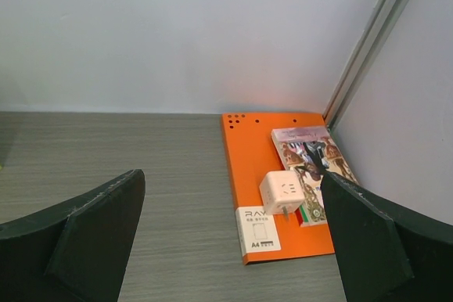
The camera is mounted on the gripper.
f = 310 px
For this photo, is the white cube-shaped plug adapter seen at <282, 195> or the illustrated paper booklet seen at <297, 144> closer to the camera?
white cube-shaped plug adapter
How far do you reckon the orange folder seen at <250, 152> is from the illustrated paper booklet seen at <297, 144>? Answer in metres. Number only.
0.094
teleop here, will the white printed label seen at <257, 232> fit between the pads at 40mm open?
nope
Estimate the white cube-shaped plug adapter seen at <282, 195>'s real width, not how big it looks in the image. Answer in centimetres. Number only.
7.0
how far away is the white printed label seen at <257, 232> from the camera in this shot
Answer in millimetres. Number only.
505
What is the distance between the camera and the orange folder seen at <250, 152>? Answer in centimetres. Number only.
60.7
